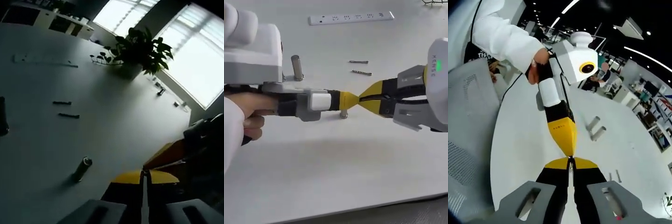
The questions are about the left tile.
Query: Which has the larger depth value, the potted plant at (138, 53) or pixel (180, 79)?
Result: Pixel (180, 79) lies farther out.
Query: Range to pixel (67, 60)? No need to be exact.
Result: Close to 52 centimetres.
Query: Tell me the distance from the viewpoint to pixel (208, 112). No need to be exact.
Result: Pixel (208, 112) sits about 178 centimetres away.
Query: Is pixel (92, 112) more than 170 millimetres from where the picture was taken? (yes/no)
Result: yes
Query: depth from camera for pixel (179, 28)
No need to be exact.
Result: Looks like 191 centimetres.
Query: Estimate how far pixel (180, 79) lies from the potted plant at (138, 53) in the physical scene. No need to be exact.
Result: I'd say 179 centimetres.
